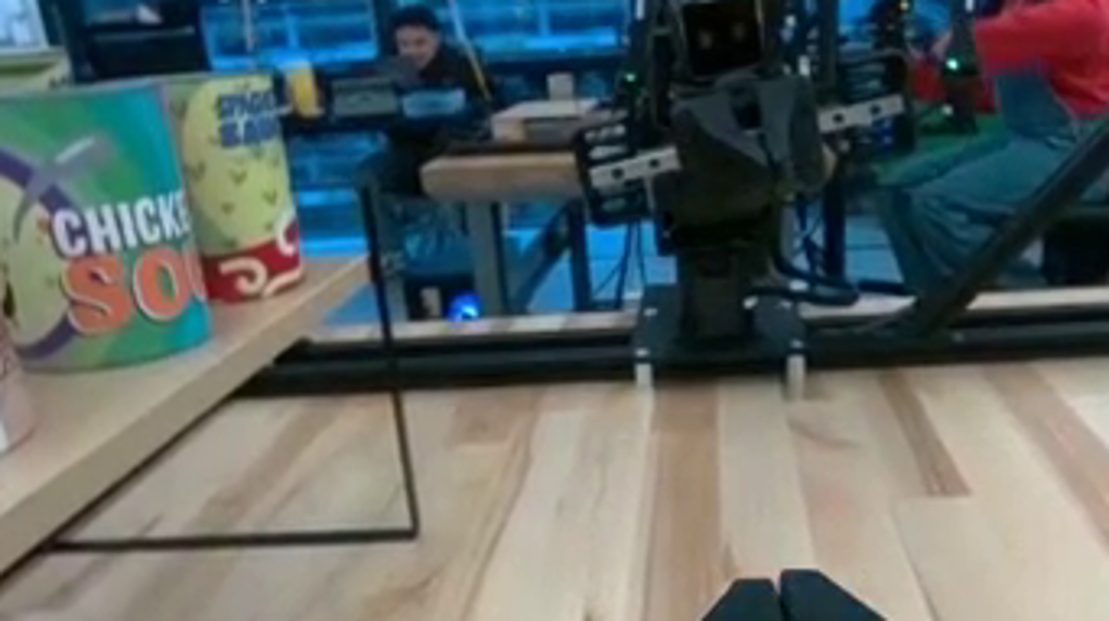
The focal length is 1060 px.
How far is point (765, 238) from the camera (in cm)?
73.3
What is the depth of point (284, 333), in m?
0.391
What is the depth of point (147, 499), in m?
0.613
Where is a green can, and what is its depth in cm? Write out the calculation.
Position in the image: (66, 151)
Opposite edges: (54, 92), (112, 365)
Apparent span = √((112 - 54)² + (365 - 92)²) = 279 px
Actual span ≈ 8.4 cm
Depth = focal length × actual span / apparent span = 1060 × 8.4 / 279 = 31.9 cm
